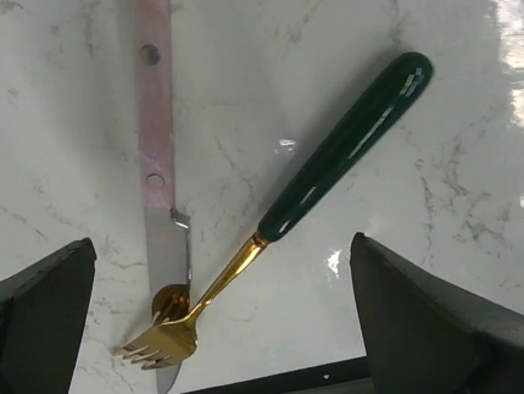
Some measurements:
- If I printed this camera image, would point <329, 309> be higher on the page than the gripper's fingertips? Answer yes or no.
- no
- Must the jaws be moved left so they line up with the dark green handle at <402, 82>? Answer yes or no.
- no
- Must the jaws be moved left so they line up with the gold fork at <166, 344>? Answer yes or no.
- yes
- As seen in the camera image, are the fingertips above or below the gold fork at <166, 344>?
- above
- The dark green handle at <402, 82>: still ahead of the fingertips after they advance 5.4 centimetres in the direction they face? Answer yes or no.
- no
